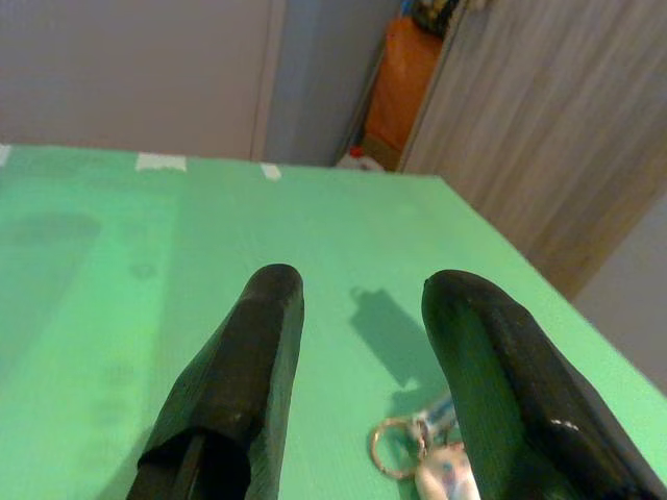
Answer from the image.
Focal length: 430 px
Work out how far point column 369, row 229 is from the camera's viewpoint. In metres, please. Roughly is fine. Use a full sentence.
The camera is separated from point column 369, row 229 by 0.40 metres.
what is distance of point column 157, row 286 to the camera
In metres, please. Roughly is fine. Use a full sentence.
The depth of point column 157, row 286 is 0.28 metres.
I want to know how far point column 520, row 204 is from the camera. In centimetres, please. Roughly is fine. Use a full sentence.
Seen from the camera, point column 520, row 204 lies at a depth of 83 centimetres.
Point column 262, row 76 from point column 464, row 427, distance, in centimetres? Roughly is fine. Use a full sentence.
In the real scene, point column 262, row 76 and point column 464, row 427 are separated by 98 centimetres, point to point.
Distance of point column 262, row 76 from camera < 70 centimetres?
No.
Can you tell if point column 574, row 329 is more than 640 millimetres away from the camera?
No.
